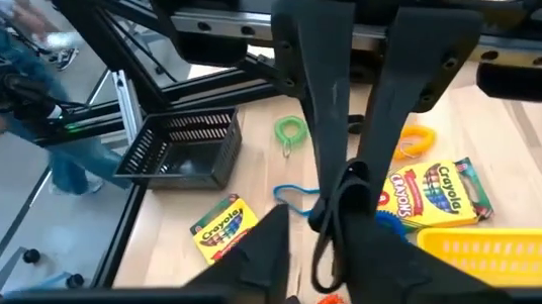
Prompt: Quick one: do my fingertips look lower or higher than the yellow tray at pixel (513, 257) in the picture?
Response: higher

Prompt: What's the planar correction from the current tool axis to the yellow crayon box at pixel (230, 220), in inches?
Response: left: 3.0, then down: 5.4

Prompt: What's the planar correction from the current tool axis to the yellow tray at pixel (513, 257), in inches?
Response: right: 6.4, then down: 3.9

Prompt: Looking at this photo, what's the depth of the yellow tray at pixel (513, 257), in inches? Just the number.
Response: 9.8

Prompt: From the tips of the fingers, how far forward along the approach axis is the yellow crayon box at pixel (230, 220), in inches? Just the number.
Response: 9.3

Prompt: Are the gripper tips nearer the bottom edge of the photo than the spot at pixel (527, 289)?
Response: no

